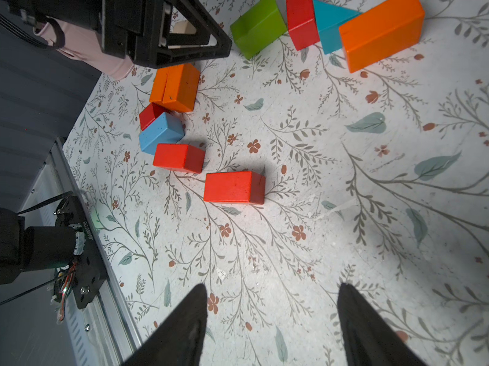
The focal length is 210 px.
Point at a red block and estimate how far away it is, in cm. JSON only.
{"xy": [234, 187], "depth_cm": 20.5}
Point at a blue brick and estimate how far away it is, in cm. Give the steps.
Pixel: (165, 131)
Endpoints: (142, 151), (179, 119)
Size in pixels = √((179 − 142)² + (151 − 119)²) = 49 px
Physical size ≈ 6.5 cm
Depth = focal length × physical size / size in pixels = 210 × 6.5 / 49 = 27.9 cm
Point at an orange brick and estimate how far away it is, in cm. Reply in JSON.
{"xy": [181, 84], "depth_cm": 27.8}
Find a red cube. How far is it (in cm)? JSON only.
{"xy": [150, 113], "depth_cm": 29.2}
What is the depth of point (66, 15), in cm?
14.9
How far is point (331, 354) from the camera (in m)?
0.167
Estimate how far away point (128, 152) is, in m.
0.351
